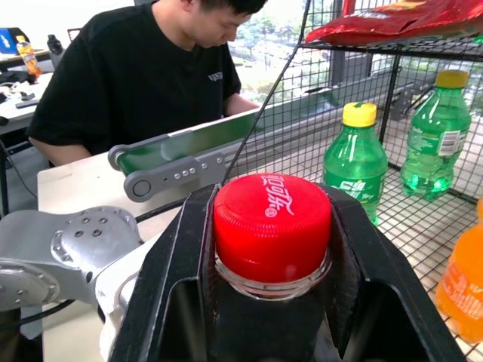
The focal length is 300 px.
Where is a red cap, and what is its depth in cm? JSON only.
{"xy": [272, 219], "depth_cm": 6.9}
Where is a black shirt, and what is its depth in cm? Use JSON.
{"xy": [143, 69], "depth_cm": 72.7}
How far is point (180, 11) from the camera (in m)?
0.676
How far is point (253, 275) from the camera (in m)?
0.068
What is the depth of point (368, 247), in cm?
6.4
